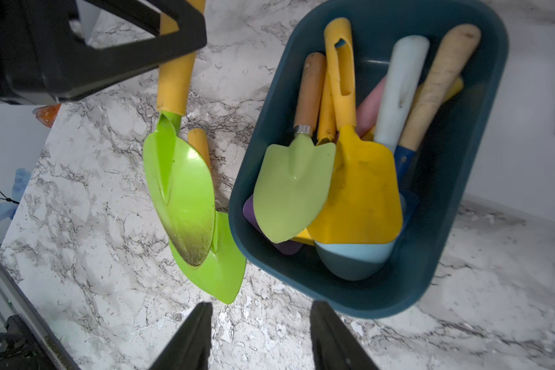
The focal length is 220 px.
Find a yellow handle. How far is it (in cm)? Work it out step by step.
Pixel: (339, 41)
Edges: (336, 18), (347, 124)
Size in pixels = √((347 − 336)² + (124 − 18)²) = 107 px
Real size ≈ 9.5 cm
Distance = focal length × real size ÷ size in pixels = 220 × 9.5 ÷ 107 = 19.5 cm
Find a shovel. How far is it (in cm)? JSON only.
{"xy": [179, 181], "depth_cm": 15.8}
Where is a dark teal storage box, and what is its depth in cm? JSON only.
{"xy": [375, 297], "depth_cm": 17.1}
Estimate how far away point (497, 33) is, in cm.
15.2
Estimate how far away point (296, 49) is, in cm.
21.7
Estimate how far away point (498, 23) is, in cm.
15.3
